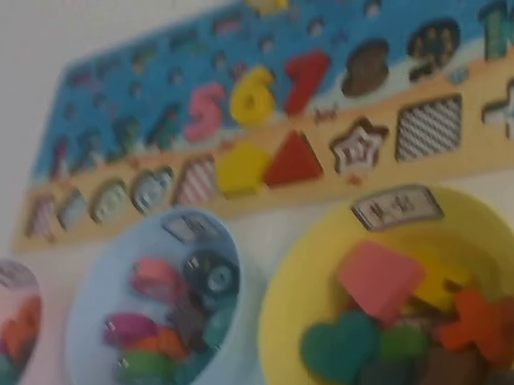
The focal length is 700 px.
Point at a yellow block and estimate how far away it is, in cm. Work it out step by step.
Pixel: (241, 168)
Endpoints: (230, 194), (251, 143)
Size in the image = sqrt((251 - 230)**2 + (194 - 143)**2) = 55 px
Real size ~ 3.5 cm
Depth = focal length * real size / size in the image = 700 * 3.5 / 55 = 44.5 cm
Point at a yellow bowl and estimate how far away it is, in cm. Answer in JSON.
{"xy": [441, 222], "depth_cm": 31.5}
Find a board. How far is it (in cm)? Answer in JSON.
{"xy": [243, 109], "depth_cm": 44.8}
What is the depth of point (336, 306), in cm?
34.3
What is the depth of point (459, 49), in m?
0.376
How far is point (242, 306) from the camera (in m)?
0.341
